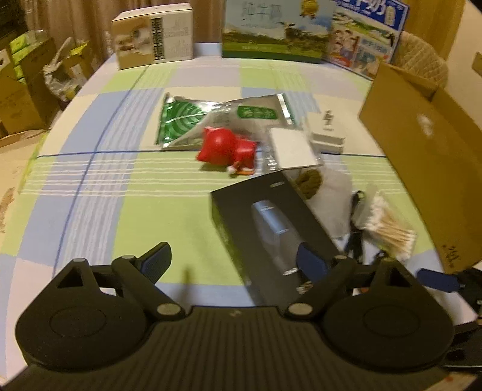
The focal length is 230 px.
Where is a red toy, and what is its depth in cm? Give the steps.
Pixel: (223, 148)
Edges: (203, 140), (254, 162)
Size in the image = √((254 − 203)² + (162 − 140)²) = 56 px
Actual size ≈ 6.3 cm
Depth = focal length × actual size ÷ size in the image = 230 × 6.3 ÷ 56 = 25.9 cm
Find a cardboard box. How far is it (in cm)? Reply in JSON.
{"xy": [156, 34], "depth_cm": 38.1}
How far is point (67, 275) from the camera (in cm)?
6.9
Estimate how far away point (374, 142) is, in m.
0.340
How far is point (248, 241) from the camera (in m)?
0.171
